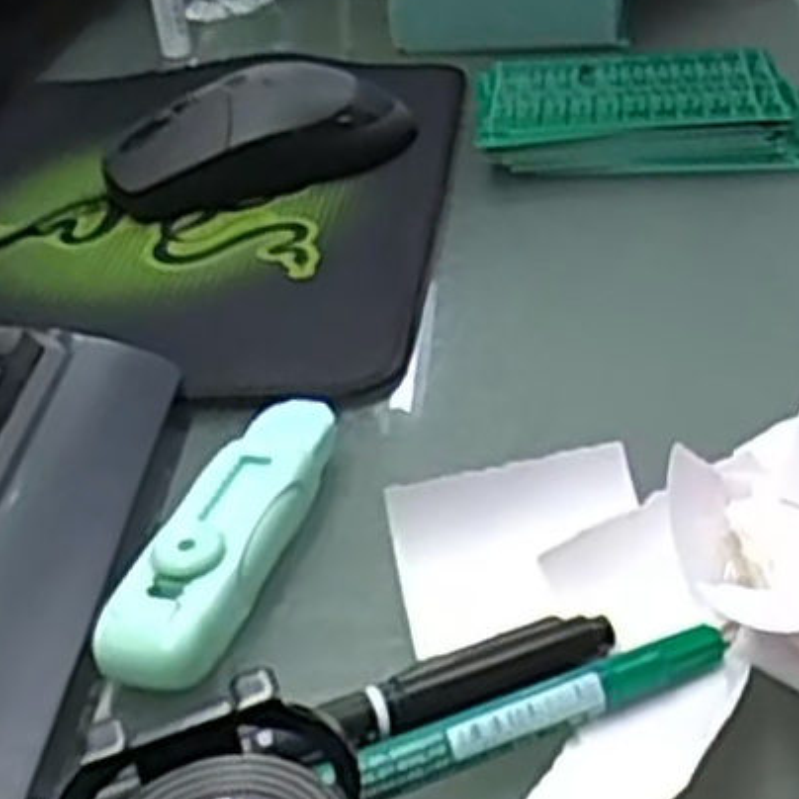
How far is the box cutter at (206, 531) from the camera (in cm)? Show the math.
Edge pixels: (320, 401), (127, 688)
True span across the view: about 7.9 cm
Apparent span = sqrt((320 - 127)^2 + (688 - 401)^2) = 346 px
Focal length: about 1320 px
Depth = focal length * true span / apparent span = 1320 * 7.9 / 346 = 30.1 cm
